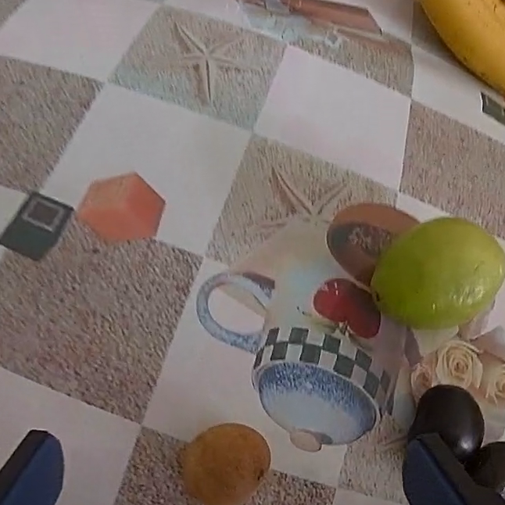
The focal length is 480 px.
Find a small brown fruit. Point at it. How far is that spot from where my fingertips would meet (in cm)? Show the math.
Where the fingertips would meet: at (227, 426), depth ≈ 13.1 cm
Small brown fruit: at (227, 463), depth ≈ 12.7 cm
Ahead = object depth - fingertip depth = 12.7 - 13.1 = -0.4 cm
Right of the fingertips ≈ 0.0 cm
Down from the fingertips ≈ 1.0 cm
Straight-line distance = √(ahead² + right² + down²) = √((-0.4)² + 0.0² + 1.0²) = 1.1 cm
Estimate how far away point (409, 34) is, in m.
0.25
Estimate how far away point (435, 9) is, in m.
0.22
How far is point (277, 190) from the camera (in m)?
0.18
